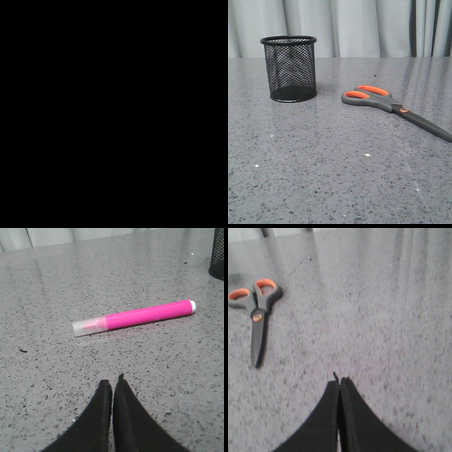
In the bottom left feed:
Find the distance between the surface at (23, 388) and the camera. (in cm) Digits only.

18.5

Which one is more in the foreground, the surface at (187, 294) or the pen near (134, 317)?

pen near (134, 317)

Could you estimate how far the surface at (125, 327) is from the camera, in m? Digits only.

0.238

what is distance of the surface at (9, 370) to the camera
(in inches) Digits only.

8.1

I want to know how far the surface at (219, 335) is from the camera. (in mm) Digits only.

207

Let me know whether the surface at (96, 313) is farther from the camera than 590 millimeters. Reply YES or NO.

NO

